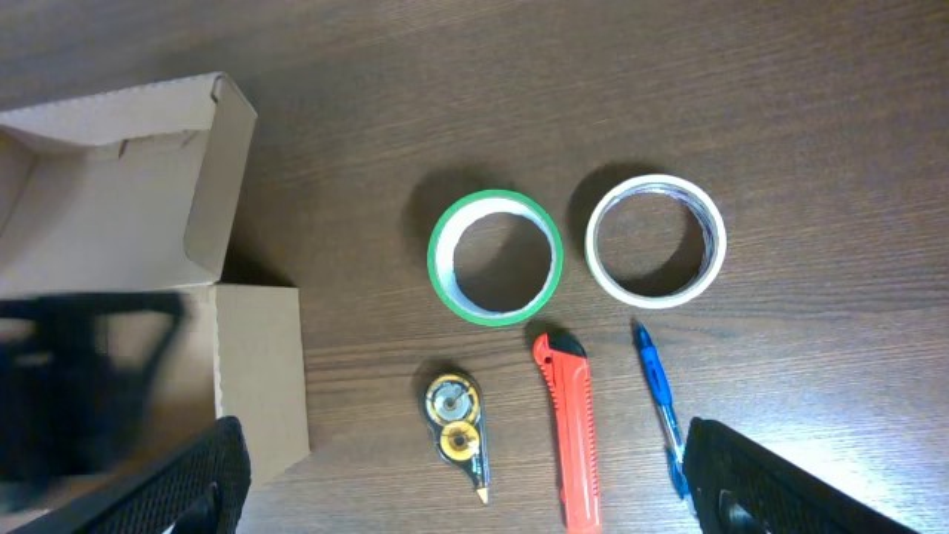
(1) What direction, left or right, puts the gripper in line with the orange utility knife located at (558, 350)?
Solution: Right
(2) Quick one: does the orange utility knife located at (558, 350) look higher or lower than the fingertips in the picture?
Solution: Higher
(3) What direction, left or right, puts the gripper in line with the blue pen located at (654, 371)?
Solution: Right
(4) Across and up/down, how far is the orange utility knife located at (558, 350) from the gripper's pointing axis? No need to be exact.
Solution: Right 0.06 meters, then down 0.12 meters
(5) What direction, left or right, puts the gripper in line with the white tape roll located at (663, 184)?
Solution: Right
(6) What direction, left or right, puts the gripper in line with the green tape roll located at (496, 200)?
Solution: Right
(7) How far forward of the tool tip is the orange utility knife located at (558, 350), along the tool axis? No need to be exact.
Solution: 0.21 meters
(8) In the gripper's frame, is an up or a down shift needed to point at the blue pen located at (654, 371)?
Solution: Down
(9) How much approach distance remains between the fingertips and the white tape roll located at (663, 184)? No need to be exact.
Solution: 0.25 meters
